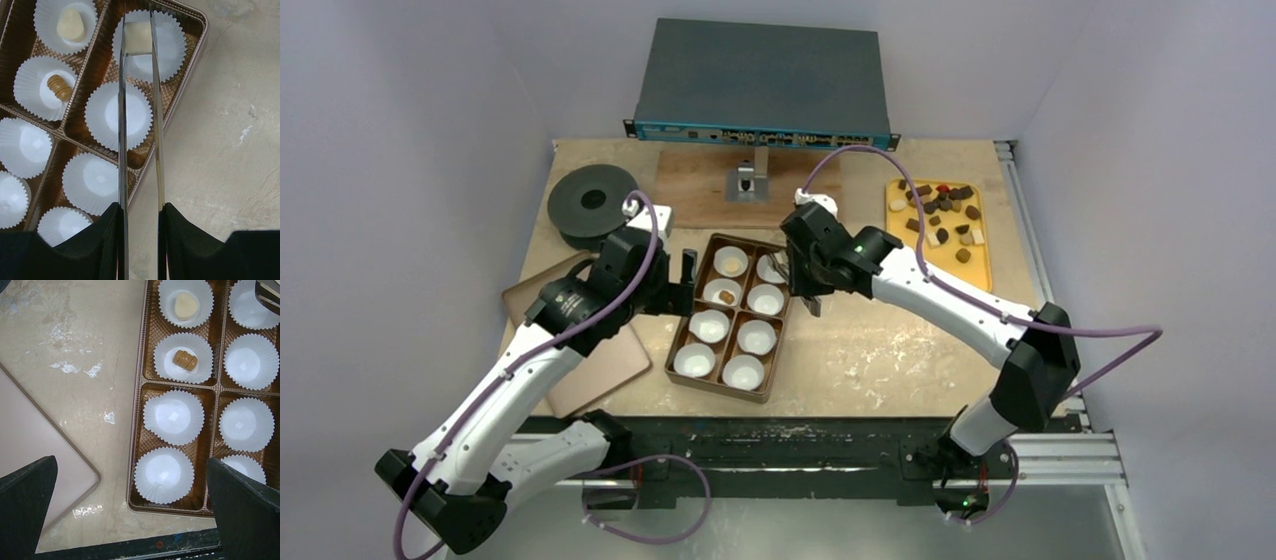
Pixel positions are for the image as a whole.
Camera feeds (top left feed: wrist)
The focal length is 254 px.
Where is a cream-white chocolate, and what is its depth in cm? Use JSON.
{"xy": [140, 36], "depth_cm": 16.8}
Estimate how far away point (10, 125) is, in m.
0.301
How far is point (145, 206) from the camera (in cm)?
31.2
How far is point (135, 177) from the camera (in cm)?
25.9
